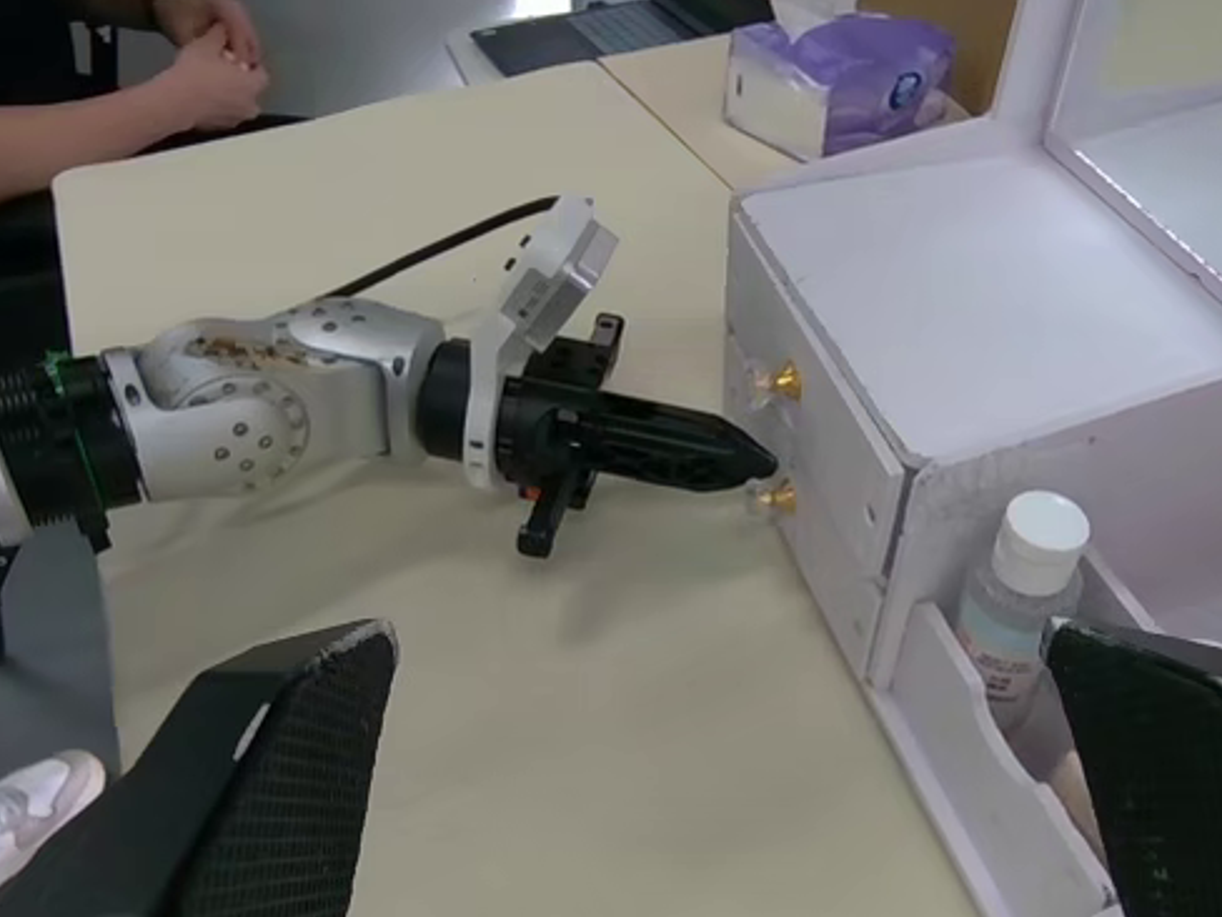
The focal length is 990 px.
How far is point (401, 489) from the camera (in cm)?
43.3
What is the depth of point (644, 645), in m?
0.38
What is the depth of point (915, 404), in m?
0.28
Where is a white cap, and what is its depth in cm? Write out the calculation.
Pixel: (1045, 534)
Edges: (1017, 592), (1061, 496)
Size in the image = √((1061 - 1017)² + (592 - 496)²) = 106 px
Actual size ≈ 2.9 cm
Depth = focal length · actual size / size in the image = 990 · 2.9 / 106 = 27.1 cm
